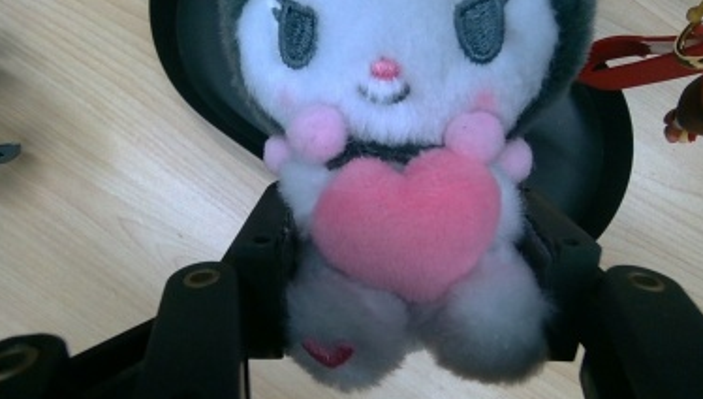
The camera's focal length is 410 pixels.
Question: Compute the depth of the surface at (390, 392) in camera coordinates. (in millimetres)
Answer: about 270 mm

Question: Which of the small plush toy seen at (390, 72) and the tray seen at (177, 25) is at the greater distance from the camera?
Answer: the tray

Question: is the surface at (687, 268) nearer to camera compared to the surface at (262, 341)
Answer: no

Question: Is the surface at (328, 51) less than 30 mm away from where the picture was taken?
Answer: no

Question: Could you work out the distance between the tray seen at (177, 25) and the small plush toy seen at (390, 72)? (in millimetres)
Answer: about 246 mm

